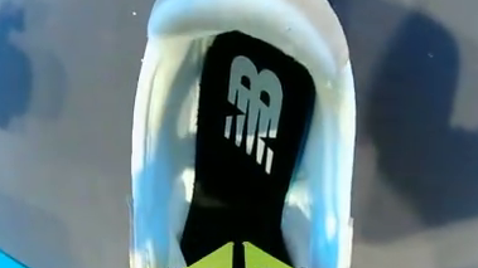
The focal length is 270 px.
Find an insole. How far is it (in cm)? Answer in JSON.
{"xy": [257, 91], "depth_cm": 12.7}
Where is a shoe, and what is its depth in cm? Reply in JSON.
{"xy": [244, 111], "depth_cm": 13.3}
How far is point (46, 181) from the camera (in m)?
0.218
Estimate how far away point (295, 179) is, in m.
0.138
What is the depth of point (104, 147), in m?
0.196
